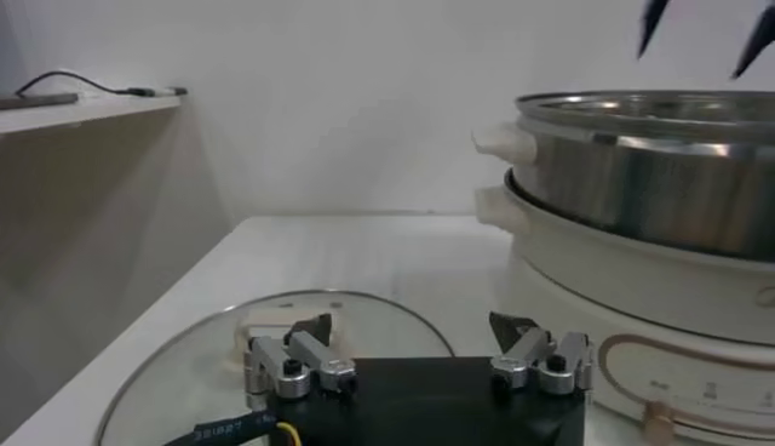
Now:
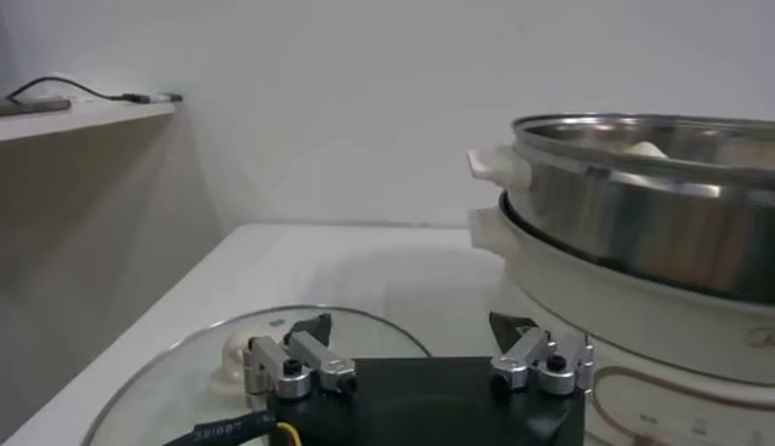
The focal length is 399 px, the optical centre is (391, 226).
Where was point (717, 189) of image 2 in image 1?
[725, 148]
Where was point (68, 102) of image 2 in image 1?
[75, 96]
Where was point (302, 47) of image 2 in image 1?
[304, 36]
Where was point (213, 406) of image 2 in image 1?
[227, 385]
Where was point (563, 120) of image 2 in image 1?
[567, 98]
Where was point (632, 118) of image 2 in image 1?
[636, 94]
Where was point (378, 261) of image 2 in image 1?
[385, 246]
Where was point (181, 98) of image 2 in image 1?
[185, 92]
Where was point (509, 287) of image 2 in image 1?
[516, 263]
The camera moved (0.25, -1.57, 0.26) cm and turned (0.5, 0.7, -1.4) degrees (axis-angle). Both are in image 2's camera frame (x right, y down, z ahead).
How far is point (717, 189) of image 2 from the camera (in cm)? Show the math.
Match in image 1: (725, 148)
Lens distortion: small
Without the rotation = (725, 148) rotated by (-0.5, -0.7, 1.4) degrees = (718, 160)
Parallax in y = 160 − 189 = -29 px
Pixels from centre = 160 − 226 = -66 px
Depth = (focal length × move down − pixels from centre × move ahead) / parallax = (399 × (-1.57) − (-66) × 0.26) / (-29) = (-626.43 − (-17.16)) / (-29) = -609.27 / (-29) = 21.0 cm
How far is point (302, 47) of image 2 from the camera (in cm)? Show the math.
Match in image 1: (304, 36)
Lens distortion: small
Without the rotation = (304, 36) rotated by (-0.5, -0.7, 1.4) degrees = (304, 38)
Parallax in y = 38 − 47 = -9 px, too small to triangulate
Depth ≈ 61.1 cm
